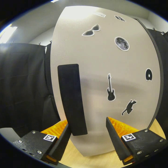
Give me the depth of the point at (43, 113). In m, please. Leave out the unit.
0.850
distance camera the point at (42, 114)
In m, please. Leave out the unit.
0.837
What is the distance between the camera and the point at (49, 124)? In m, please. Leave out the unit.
0.858
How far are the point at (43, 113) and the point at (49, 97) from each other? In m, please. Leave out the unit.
0.271
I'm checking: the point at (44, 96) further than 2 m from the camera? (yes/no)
No.
